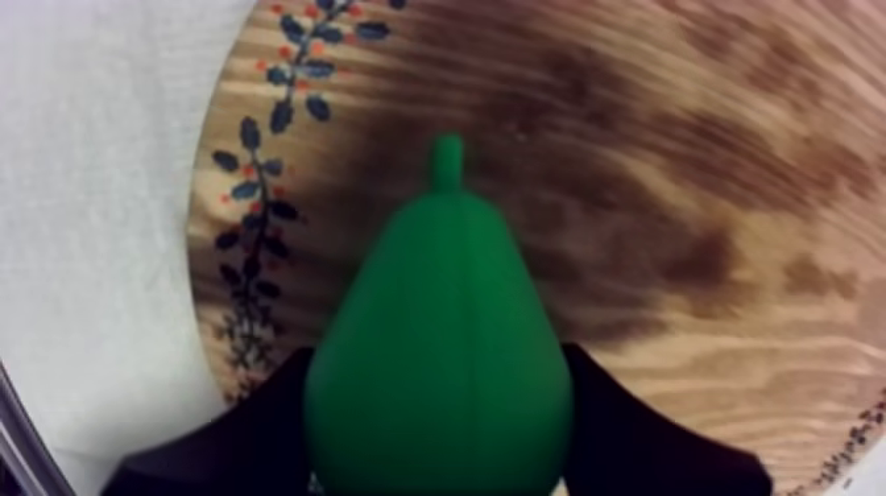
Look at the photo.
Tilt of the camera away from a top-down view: 24°
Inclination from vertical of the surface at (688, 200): 89°
